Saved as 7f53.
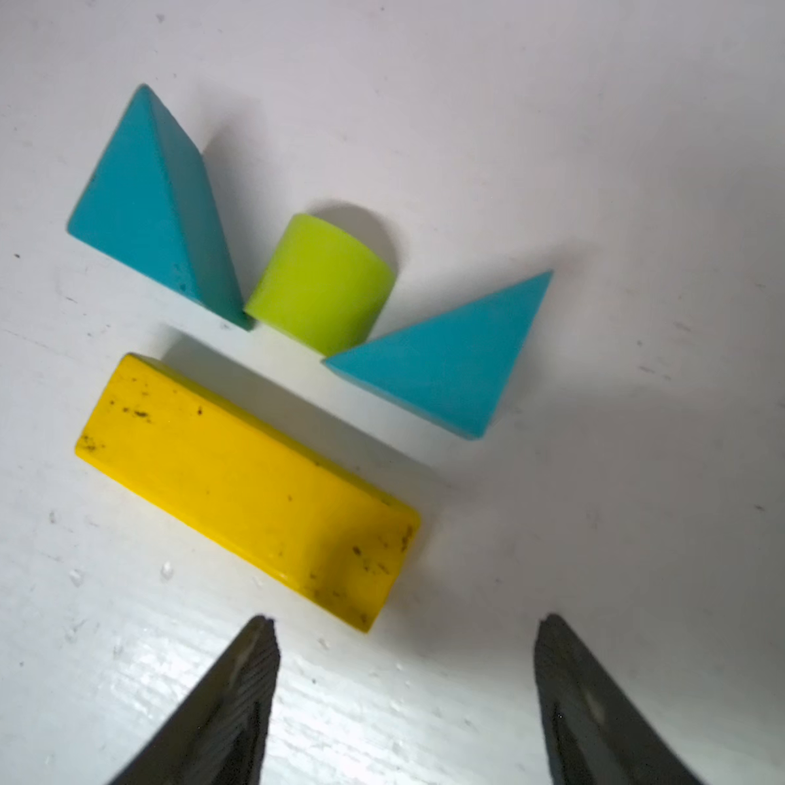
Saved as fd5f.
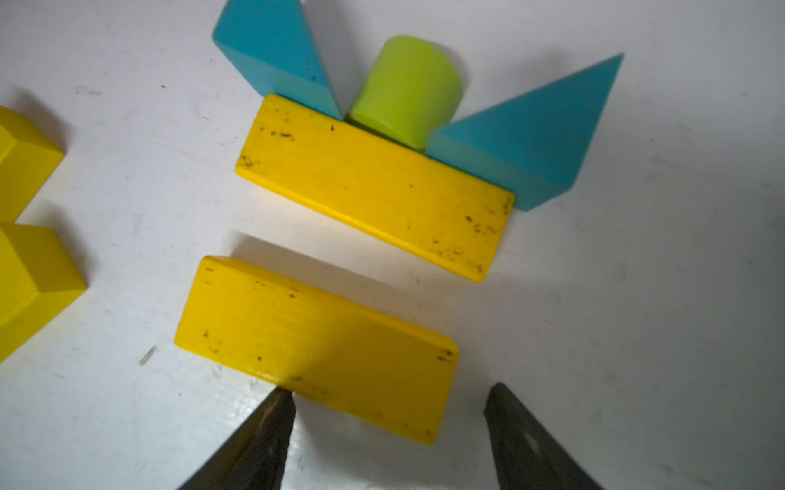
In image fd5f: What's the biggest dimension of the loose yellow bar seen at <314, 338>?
3.5 in

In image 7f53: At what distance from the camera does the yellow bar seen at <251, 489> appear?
4.5 in

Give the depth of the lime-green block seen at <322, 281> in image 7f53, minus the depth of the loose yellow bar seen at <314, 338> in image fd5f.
1.1 in

